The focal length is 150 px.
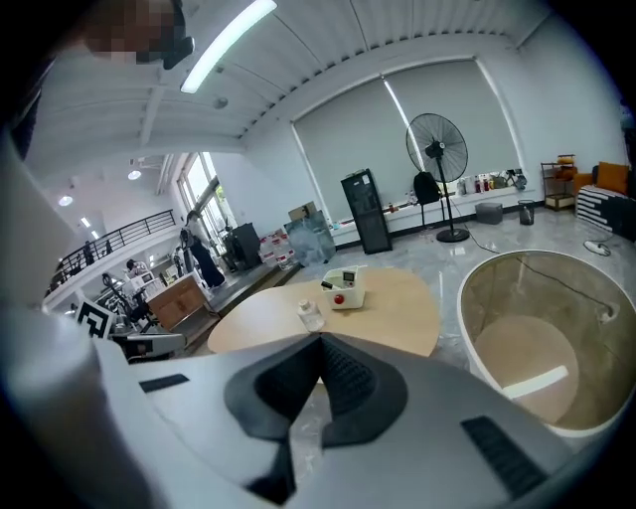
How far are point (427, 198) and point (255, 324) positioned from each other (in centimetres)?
259.3

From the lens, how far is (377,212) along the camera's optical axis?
1780 mm

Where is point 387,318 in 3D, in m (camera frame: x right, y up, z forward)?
(0.187, -0.173, 0.384)

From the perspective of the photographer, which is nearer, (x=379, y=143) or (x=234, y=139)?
(x=379, y=143)

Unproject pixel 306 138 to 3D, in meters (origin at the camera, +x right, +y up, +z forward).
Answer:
(-0.255, 2.190, 2.341)

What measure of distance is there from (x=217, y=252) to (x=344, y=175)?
5202 millimetres

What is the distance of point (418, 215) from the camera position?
2.02 metres

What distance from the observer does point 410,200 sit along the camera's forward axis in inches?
81.56

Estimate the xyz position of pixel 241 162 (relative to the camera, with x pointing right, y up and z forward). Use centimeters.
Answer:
(-178.1, 215.0, 284.5)

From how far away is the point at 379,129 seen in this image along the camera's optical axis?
186.7 cm

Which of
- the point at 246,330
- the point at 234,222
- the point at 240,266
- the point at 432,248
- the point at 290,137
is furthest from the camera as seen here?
the point at 234,222

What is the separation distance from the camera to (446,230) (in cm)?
168.3

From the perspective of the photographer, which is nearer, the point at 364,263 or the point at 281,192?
the point at 364,263

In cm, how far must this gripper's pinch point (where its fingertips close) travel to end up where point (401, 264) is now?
161.7

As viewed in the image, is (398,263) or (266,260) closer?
(398,263)

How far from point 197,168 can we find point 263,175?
3.69m

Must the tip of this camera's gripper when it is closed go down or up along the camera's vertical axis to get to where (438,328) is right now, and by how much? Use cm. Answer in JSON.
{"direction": "down", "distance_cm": 11.6}

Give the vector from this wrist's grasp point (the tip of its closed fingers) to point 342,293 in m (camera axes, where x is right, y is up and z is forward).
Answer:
(0.076, -0.063, 0.355)

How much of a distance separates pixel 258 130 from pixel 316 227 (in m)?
2.38

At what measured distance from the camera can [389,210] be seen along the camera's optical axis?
230.2 cm

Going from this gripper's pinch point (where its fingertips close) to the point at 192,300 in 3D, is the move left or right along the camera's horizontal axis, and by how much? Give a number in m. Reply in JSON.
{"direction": "left", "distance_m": 1.447}

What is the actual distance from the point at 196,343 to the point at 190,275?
817mm

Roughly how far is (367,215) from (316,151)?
5.312 feet

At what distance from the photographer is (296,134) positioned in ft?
7.71

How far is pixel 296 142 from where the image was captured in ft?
7.66

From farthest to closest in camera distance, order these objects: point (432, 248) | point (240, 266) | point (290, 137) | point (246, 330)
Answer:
1. point (240, 266)
2. point (290, 137)
3. point (432, 248)
4. point (246, 330)

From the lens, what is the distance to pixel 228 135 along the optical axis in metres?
2.25
